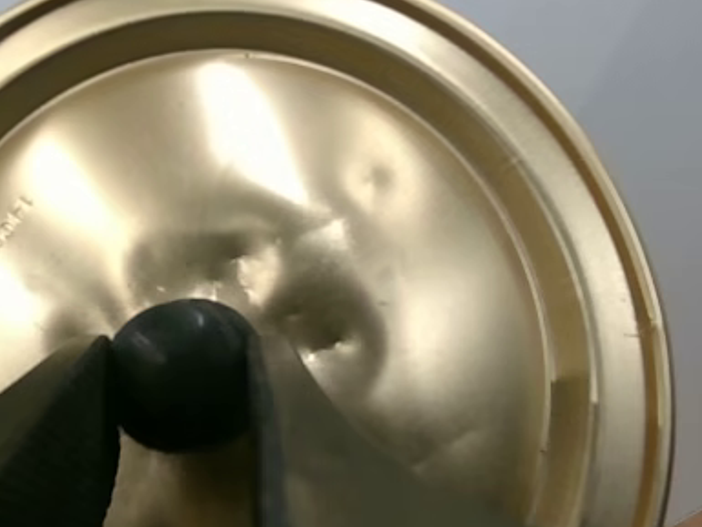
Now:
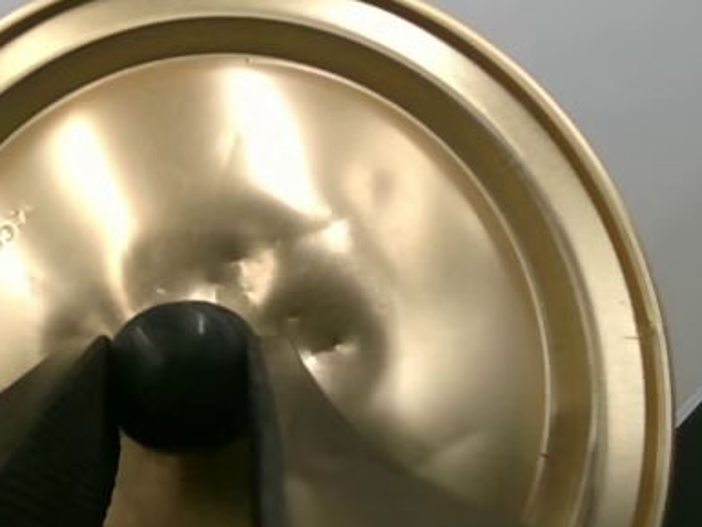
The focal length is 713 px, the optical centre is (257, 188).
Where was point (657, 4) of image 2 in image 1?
[482, 2]
